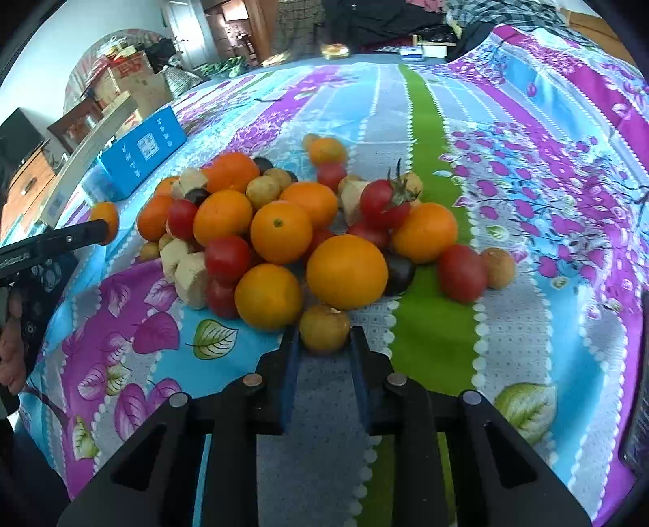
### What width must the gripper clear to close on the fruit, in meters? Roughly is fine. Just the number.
0.03

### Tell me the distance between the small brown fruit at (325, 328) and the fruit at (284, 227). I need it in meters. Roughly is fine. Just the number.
0.05

